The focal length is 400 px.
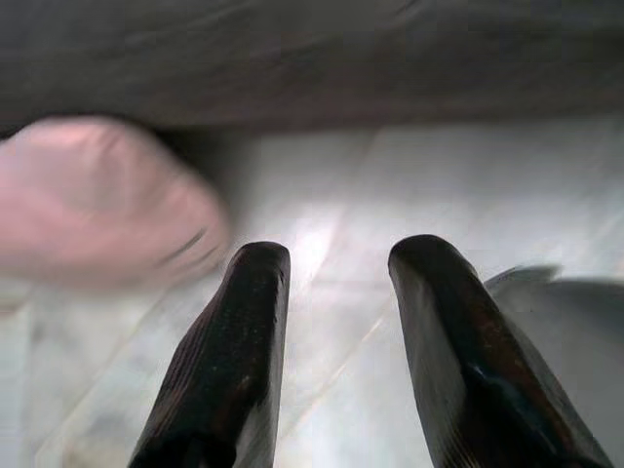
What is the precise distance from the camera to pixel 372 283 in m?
0.604

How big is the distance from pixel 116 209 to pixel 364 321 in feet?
1.212

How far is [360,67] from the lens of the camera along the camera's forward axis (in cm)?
32.4

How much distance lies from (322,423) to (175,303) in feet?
0.989

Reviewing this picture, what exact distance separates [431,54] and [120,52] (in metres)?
0.242

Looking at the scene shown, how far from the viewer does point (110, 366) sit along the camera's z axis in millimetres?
692

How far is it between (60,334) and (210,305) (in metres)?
0.831

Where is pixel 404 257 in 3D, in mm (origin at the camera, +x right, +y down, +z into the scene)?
(21, 6, 93)

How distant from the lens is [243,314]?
6.6cm

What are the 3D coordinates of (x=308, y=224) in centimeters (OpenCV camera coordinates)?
(-0.6, -1.2, 64.2)

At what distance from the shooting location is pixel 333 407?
0.586m

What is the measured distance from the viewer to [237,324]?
63mm

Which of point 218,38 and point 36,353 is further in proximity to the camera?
point 36,353

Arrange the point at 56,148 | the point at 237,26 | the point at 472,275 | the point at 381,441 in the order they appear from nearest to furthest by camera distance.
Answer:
the point at 472,275 < the point at 237,26 < the point at 56,148 < the point at 381,441

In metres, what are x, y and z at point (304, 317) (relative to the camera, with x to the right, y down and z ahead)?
(-0.012, 0.131, 0.612)

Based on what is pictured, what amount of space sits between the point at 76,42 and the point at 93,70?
2.7cm

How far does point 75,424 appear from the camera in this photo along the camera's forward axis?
701mm

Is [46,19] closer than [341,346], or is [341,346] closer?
[46,19]

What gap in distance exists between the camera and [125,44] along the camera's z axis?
0.304 metres

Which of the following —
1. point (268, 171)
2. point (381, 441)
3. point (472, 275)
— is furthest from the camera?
point (268, 171)

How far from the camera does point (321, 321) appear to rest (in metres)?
0.608

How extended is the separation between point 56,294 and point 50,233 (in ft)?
1.298
